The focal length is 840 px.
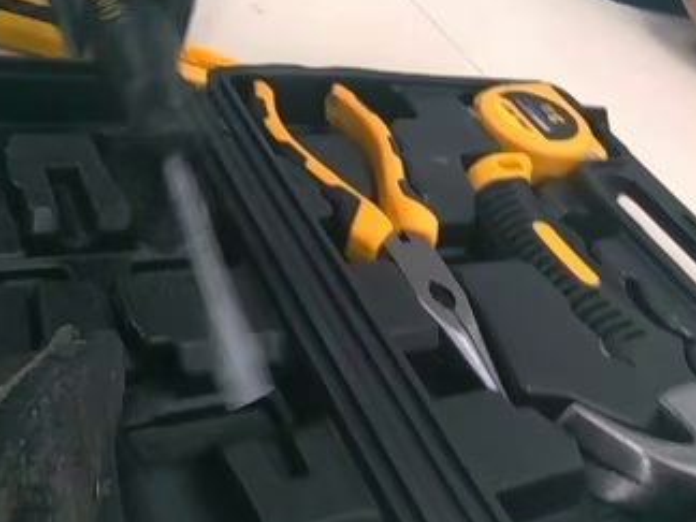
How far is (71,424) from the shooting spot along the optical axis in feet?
0.269

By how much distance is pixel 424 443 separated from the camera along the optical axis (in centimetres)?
21.0

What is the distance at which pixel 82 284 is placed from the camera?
0.228 meters

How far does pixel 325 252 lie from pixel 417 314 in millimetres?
33

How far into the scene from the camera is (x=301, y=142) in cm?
30.7

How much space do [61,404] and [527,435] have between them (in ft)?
0.542

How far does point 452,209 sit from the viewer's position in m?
0.301

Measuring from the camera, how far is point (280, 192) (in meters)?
0.271

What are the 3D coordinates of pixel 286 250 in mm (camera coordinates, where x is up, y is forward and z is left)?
(3, 251, 18)

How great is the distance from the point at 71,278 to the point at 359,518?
0.105 metres

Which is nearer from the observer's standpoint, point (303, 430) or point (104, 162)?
point (303, 430)

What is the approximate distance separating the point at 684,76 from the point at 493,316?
1.246 ft

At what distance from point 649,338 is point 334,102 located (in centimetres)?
15.0

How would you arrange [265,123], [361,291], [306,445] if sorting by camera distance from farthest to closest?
[265,123]
[361,291]
[306,445]

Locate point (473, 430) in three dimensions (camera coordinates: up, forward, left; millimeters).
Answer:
(-44, 218, -32)

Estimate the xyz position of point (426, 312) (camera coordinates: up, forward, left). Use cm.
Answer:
(-1.5, 25.2, -2.3)

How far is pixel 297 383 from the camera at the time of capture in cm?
22.4

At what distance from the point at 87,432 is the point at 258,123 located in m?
0.227

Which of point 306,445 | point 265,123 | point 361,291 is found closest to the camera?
point 306,445

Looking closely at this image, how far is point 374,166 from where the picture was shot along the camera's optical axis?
1.008 ft

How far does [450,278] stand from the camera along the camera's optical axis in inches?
10.55

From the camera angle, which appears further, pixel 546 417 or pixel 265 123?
pixel 265 123

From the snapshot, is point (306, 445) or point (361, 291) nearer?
point (306, 445)
